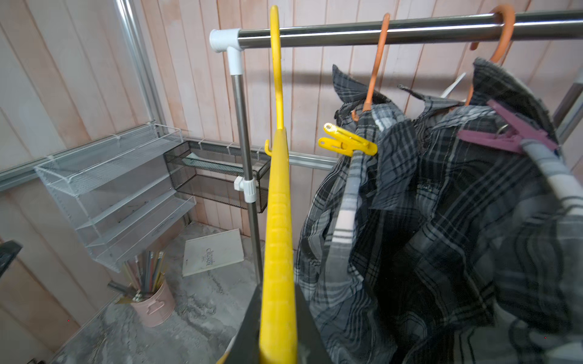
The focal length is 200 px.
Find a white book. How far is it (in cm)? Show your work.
Position in the image: (215, 251)
Edges: (183, 258), (241, 245)
Size in the image = √((241 − 183)² + (258 − 245)²) = 59 px
Actual size ≈ 21.9 cm
Distance = focal length × actual size / size in the image = 200 × 21.9 / 59 = 74.2 cm
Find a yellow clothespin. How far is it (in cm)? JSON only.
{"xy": [347, 142], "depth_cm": 20.8}
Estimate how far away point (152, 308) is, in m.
0.545
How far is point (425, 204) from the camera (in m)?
0.264
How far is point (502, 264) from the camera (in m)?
0.162
